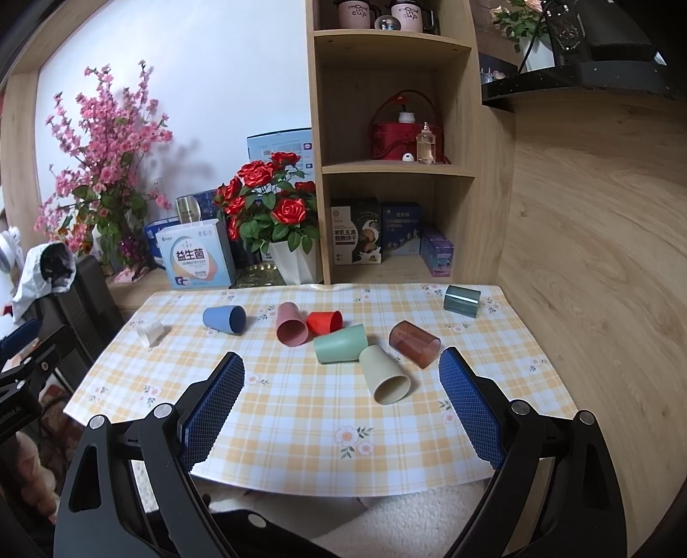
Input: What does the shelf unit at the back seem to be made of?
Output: It seems to be made of light-coloured wood.
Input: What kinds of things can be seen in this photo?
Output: Cups, a table with a tablecloth, flowers, boxes, shelves, a red bag, a bottle and two gripper arms
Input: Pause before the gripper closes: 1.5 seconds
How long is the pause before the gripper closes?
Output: The pause before the gripper closes is 1.5 seconds.
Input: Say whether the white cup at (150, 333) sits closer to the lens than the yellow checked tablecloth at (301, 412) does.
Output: No
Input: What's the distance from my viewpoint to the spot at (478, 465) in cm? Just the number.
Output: 30.5
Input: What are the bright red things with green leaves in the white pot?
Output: Red flowers, like roses
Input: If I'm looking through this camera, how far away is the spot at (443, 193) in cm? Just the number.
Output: 85.8
